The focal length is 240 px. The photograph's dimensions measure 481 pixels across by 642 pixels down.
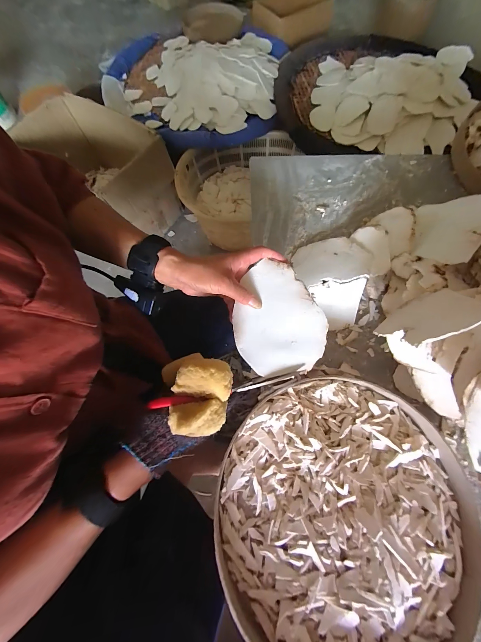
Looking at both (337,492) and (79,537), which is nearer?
(79,537)

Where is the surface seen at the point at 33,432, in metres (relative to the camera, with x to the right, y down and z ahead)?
(-0.157, 0.084, 0.197)

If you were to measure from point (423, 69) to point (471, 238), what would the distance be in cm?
100.3

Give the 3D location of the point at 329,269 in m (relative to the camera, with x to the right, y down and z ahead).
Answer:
(0.156, -0.089, 0.407)

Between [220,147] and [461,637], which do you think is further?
[220,147]

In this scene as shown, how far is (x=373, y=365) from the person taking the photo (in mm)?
381

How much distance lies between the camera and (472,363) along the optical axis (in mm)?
242

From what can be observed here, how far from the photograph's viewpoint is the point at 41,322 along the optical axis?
0.631 ft

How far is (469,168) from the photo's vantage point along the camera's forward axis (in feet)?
1.53

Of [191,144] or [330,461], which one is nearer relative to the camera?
[330,461]

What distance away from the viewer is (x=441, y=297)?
0.29 m

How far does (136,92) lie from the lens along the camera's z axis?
111.1 centimetres

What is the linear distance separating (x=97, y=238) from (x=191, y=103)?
1.00 metres

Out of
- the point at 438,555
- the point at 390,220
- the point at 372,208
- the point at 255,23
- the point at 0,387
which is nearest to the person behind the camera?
the point at 0,387

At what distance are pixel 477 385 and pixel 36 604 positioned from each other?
1.394 ft

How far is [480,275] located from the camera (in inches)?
13.03

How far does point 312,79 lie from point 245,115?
0.43 m

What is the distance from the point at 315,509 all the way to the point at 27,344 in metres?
0.35

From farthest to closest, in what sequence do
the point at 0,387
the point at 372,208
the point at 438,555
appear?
the point at 372,208 → the point at 438,555 → the point at 0,387

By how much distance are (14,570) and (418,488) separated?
415 mm

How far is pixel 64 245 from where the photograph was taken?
24.1 cm

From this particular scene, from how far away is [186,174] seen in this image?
0.99 m

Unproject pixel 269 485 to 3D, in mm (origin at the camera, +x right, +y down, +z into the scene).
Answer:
(39, 209, 318)
